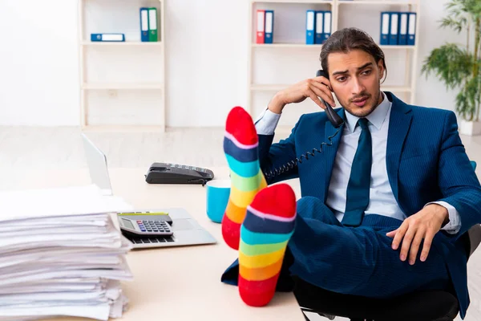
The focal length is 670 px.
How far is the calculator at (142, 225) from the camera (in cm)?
139.5
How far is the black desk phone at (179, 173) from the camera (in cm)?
184.8
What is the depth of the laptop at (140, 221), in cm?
144.0
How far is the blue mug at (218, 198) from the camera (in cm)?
150.7
